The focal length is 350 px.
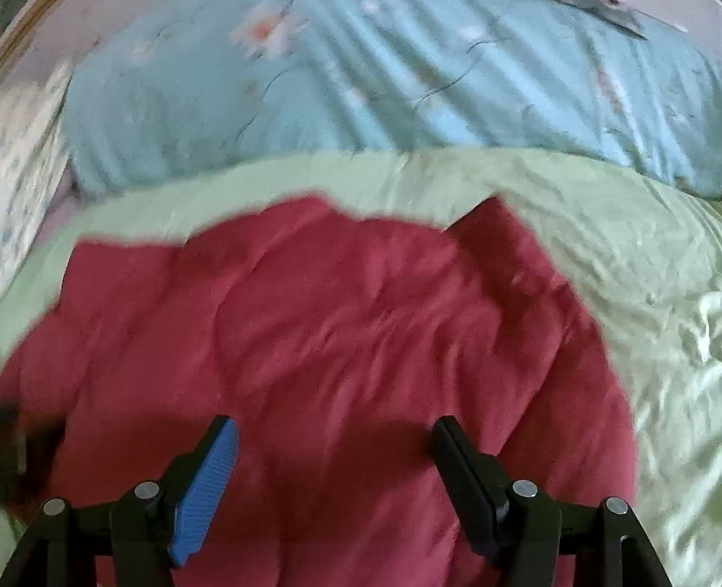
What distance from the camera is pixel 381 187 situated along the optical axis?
0.464m

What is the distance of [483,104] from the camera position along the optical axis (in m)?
0.438

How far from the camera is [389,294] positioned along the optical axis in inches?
7.24

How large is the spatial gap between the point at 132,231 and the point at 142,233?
0.122ft

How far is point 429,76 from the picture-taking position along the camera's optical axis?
16.85 inches

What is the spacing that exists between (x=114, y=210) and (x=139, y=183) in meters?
0.080

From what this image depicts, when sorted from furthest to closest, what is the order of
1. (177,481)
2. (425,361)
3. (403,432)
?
1. (425,361)
2. (403,432)
3. (177,481)

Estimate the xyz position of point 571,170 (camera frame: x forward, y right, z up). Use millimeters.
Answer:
(418, 308, 185)

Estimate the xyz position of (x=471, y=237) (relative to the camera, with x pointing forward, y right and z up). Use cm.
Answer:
(22.2, 7.4, 3.8)

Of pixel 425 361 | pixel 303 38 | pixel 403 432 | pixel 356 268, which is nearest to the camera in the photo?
pixel 403 432

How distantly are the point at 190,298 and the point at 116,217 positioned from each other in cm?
54.6

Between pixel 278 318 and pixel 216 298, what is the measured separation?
4.6 cm

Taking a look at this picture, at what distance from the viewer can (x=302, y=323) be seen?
0.170m

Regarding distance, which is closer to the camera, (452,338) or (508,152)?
(452,338)

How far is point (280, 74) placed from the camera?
0.446m

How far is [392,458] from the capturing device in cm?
11.8

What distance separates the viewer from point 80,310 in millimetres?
217

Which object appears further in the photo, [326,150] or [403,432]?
[326,150]

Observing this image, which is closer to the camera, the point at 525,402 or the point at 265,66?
the point at 525,402

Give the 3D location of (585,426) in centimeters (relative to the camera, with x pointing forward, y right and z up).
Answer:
(11.5, 9.5, -5.2)

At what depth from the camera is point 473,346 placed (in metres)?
0.157

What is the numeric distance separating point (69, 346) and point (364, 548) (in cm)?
24.5

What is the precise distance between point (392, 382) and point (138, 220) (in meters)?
0.574
